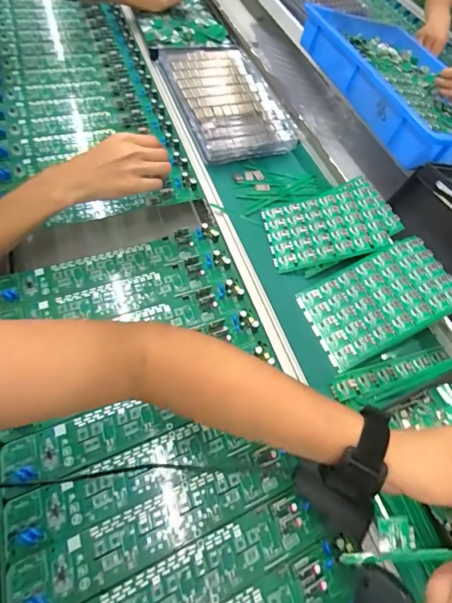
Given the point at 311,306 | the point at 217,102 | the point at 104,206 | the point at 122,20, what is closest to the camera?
the point at 311,306

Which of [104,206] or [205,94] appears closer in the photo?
[104,206]

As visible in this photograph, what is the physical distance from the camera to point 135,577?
0.40m

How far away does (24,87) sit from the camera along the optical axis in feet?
2.23

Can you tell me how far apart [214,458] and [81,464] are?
0.413ft

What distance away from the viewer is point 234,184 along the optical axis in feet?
1.95

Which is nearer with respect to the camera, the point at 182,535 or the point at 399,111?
the point at 182,535

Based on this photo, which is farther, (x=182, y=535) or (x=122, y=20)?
(x=122, y=20)

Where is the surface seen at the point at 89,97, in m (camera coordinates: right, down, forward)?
(-0.241, -0.381, 0.682)

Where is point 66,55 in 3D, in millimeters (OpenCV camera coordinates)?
(-319, -512, 754)

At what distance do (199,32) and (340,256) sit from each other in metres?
0.62

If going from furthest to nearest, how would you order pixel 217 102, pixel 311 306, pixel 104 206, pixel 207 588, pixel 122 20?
pixel 122 20
pixel 217 102
pixel 104 206
pixel 311 306
pixel 207 588

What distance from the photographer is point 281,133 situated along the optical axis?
0.63 meters

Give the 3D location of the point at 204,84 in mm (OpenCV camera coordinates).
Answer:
(-35, -401, 649)

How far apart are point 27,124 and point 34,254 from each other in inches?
8.44

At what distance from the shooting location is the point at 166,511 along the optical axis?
0.42 m

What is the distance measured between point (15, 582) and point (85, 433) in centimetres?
11.1

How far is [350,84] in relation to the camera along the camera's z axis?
0.61 m

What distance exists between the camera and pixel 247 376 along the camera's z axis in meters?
0.33

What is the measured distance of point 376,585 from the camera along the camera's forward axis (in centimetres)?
29.3

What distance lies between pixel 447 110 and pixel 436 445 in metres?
0.69

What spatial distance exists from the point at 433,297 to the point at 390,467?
0.24 m

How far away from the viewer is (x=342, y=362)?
0.47 meters
